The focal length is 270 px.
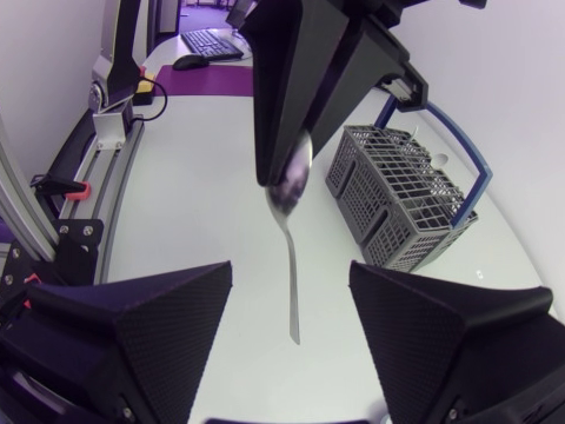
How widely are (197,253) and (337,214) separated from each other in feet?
0.760

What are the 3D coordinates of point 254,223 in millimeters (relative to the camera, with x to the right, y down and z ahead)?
(-41, 17, 395)

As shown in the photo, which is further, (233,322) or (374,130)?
(374,130)

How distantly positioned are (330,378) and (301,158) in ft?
0.896

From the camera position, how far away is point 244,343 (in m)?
0.277

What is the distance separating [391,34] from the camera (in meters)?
0.106

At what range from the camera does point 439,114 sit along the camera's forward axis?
289 millimetres

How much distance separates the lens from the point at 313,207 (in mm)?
438

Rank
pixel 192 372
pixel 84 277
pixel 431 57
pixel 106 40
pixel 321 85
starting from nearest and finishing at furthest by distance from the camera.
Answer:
pixel 192 372 < pixel 321 85 < pixel 84 277 < pixel 106 40 < pixel 431 57

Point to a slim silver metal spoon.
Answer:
(291, 259)

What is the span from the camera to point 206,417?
21.0 centimetres

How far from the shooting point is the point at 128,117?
0.404 meters

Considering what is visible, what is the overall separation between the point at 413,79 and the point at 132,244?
1.207 ft

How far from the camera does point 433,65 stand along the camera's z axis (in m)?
0.746

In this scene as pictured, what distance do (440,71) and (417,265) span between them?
2.483ft

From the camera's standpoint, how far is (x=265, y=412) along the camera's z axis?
8.91 inches

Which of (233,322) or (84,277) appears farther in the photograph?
(233,322)

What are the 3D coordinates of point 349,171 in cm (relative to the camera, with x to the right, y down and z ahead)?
(10.3, -6.3, 40.5)
